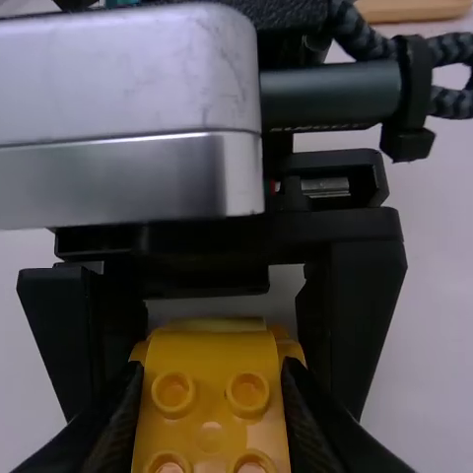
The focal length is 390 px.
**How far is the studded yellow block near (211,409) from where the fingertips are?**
1.0 centimeters

